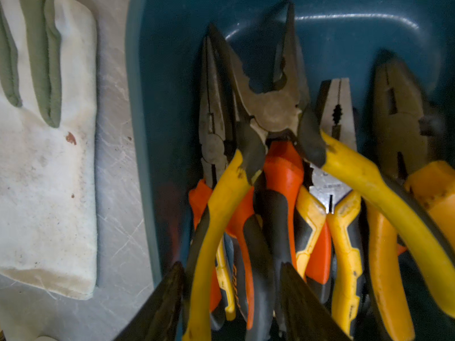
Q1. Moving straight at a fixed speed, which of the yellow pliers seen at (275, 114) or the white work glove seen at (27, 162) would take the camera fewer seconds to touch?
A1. the yellow pliers

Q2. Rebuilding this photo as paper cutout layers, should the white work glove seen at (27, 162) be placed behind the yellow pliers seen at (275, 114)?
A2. yes

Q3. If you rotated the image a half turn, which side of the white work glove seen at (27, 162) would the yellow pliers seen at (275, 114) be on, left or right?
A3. left

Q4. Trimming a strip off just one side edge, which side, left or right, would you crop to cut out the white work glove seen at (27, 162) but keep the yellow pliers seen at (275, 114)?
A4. left

